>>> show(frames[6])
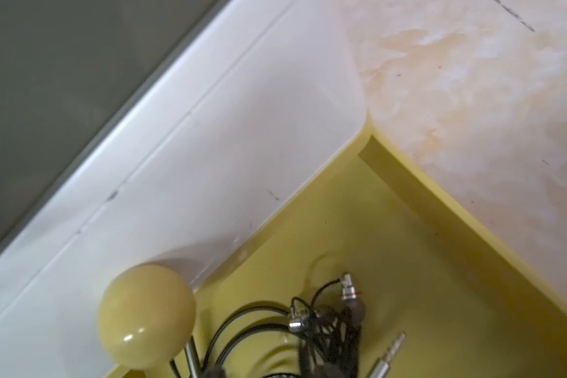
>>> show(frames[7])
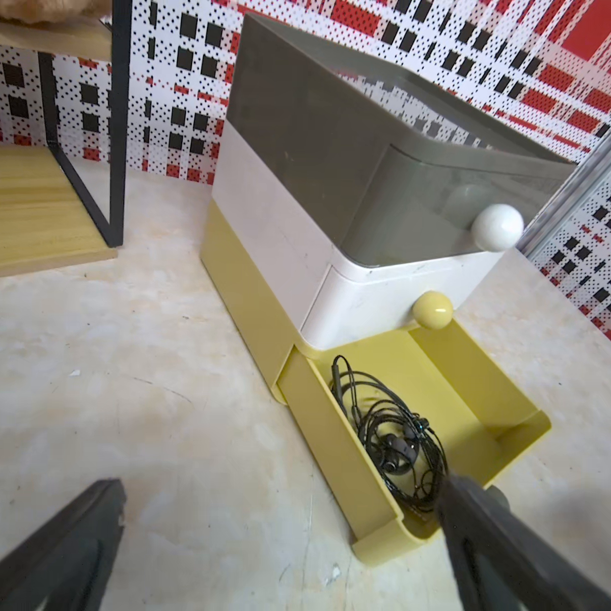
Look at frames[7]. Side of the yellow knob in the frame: right.
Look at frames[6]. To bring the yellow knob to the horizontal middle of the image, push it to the right.
